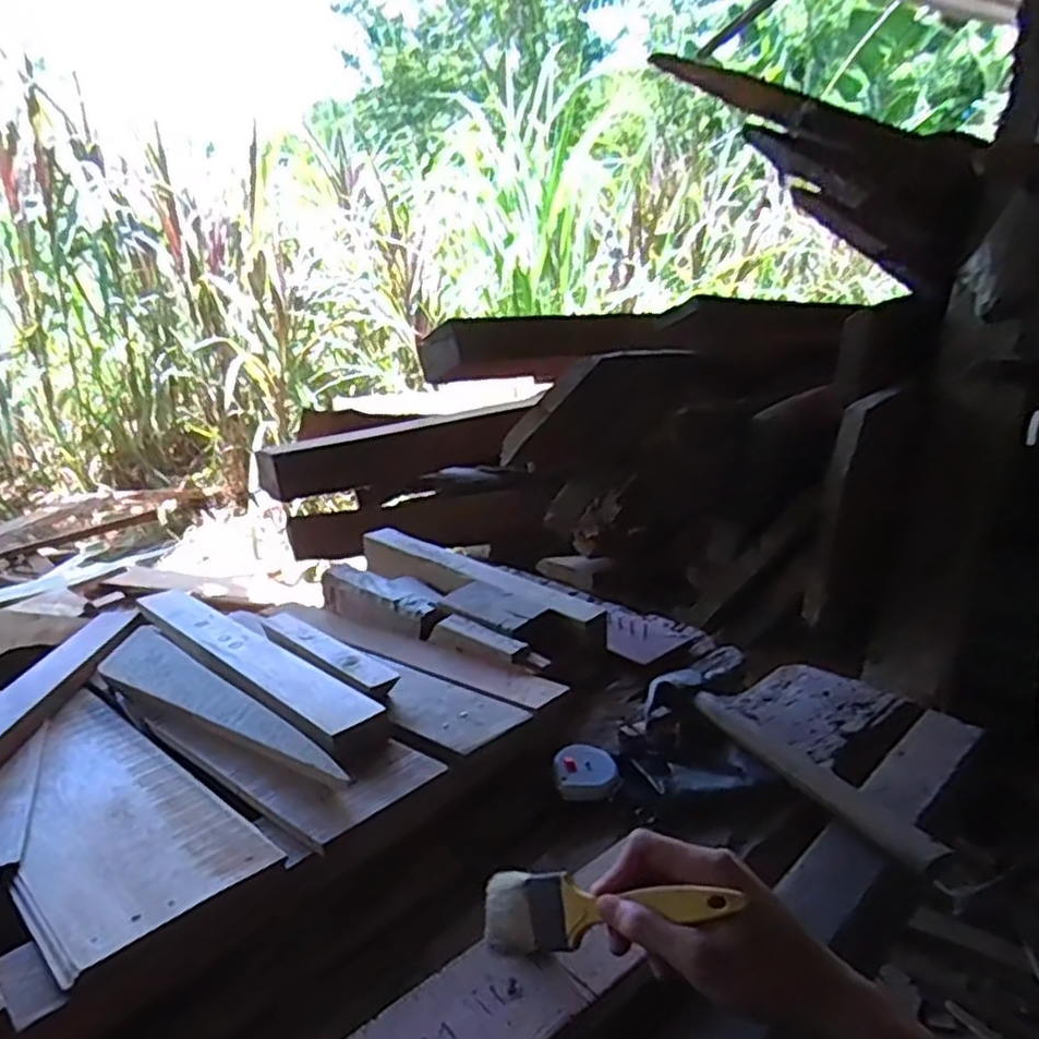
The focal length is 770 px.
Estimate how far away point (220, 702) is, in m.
0.697
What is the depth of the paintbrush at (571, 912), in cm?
46.1
